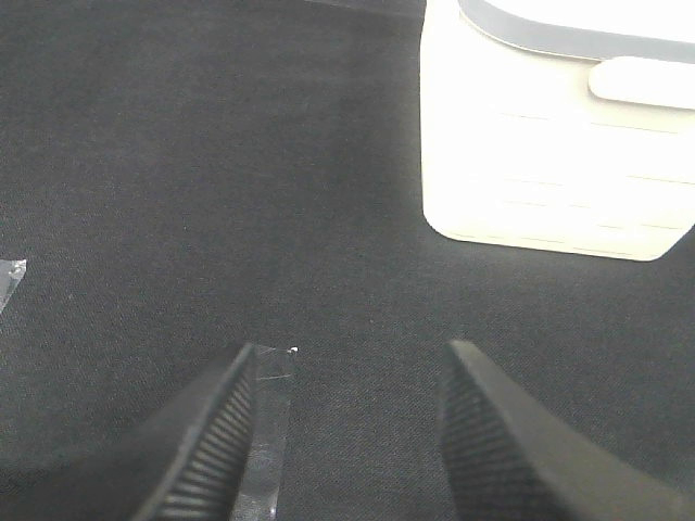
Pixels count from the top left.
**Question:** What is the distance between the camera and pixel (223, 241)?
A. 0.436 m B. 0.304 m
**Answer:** A.

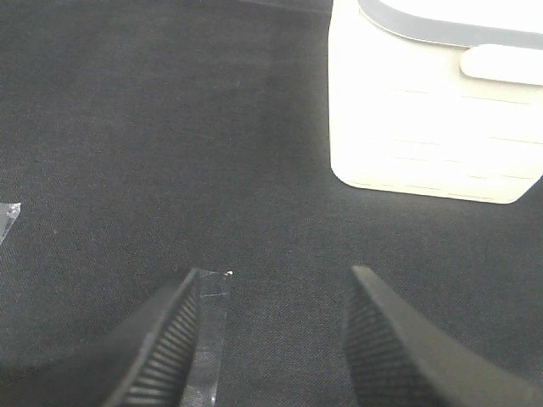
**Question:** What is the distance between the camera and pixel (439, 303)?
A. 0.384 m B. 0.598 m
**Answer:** A.

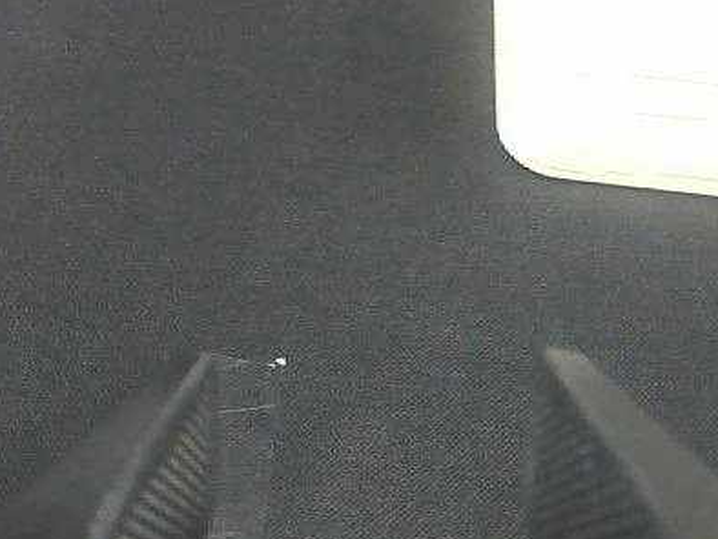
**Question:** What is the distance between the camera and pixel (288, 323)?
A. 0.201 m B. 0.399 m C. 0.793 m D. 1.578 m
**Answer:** B.

